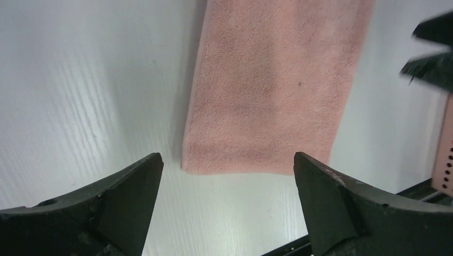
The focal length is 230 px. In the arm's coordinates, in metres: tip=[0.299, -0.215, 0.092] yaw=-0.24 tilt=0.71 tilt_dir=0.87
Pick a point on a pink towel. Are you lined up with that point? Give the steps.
Pink towel: at (280, 45)
Spot straight below the gripper: (198, 129)
Error right in the image ~ 0.089 m
Error up in the image ~ 0.077 m
Image right, in the arm's axes = (cos(yaw), sin(yaw)) = (cos(-0.24), sin(-0.24)) = (0.971, -0.238)
Image up, in the arm's axes = (-sin(yaw), cos(yaw)) = (0.238, 0.971)
Move = error right * image right + error up * image up = 0.089 * (0.971, -0.238) + 0.077 * (0.238, 0.971) = (0.105, 0.054) m
New position = tip + move = (0.299, -0.215) + (0.105, 0.054) = (0.404, -0.161) m
Length of the move = sqrt(0.105**2 + 0.054**2) = 0.118 m
Lined up (within 0.02 m)? 0.118 >= 0.02, so no
